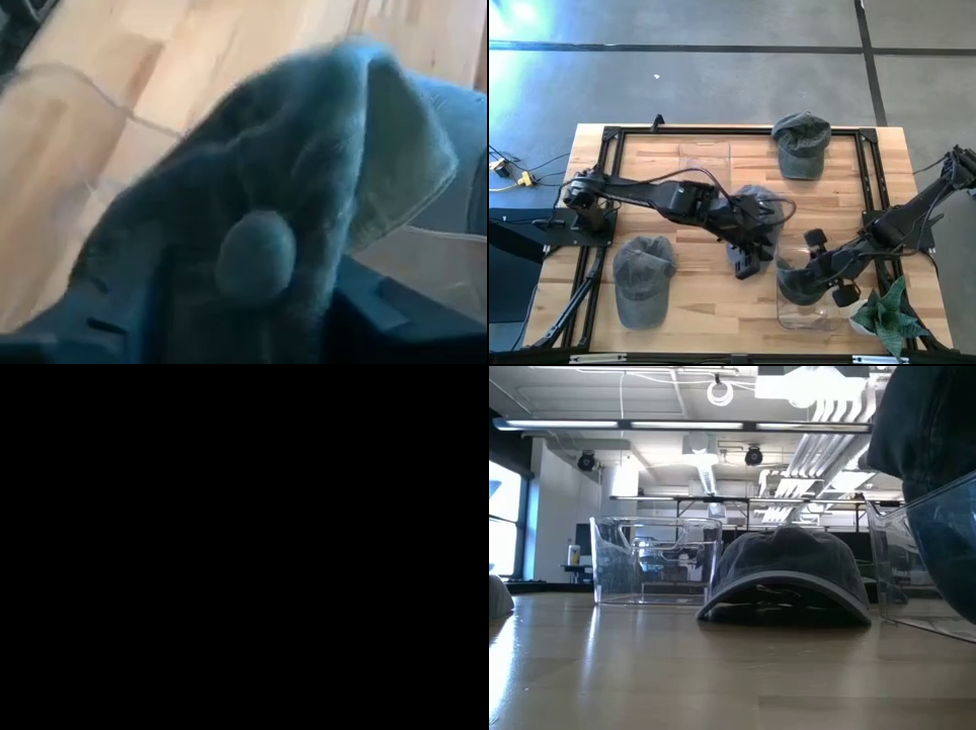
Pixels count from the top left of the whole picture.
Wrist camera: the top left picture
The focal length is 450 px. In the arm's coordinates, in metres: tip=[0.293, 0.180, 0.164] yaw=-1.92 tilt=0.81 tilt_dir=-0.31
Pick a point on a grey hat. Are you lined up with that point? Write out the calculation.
Grey hat: pixel (274, 229)
Where the gripper would land if lowered vertically: (224, 235)
Gap right in the image: about 0.007 m
Gap up in the image: about -0.008 m
Image right, in the arm's axes = (cos(yaw), sin(yaw)) = (cos(-1.92), sin(-1.92)) = (-0.342, -0.940)
Image up, in the arm's axes = (-sin(yaw), cos(yaw)) = (0.940, -0.342)
Move = gap right * image right + gap up * image up = 0.007 * (-0.342, -0.940) + (-0.008) * (0.940, -0.342) = (-0.010, -0.004) m
Goal = tip + move = (0.293, 0.180) + (-0.010, -0.004) = (0.283, 0.176) m
Length of the move = sqrt((-0.010)^2 + (-0.004)^2) = 0.011 m
Lined up (within 0.02 m)? 0.011 < 0.02, so yes
